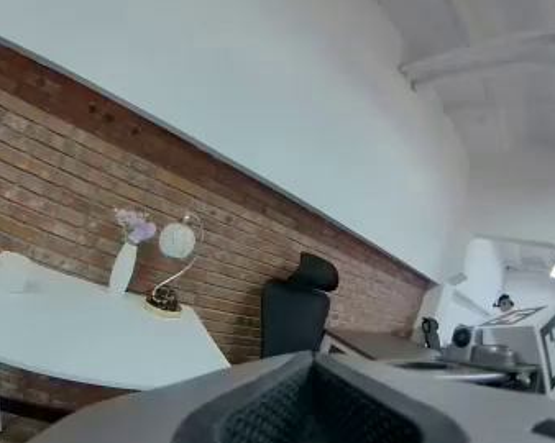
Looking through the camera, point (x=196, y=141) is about three feet away.
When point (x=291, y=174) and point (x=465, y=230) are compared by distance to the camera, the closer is point (x=291, y=174).
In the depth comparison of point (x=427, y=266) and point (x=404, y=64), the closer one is point (x=404, y=64).
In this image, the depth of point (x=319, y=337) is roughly five feet.
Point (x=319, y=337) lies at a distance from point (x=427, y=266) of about five feet.
